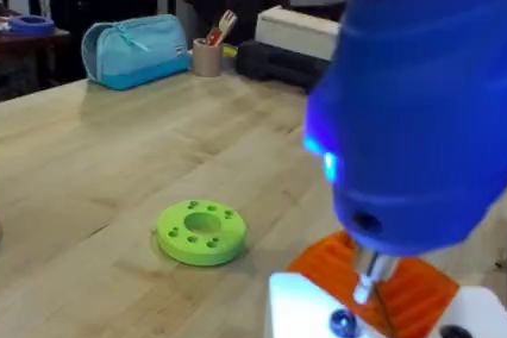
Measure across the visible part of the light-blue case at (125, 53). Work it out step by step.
Real size ≈ 20.1 cm
Opposite edges: (82, 59), (186, 46)
Size in pixels = √((186 − 82)² + (59 − 46)²) = 105 px
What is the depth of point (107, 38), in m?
0.715
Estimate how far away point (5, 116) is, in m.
0.600
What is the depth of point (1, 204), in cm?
44.2
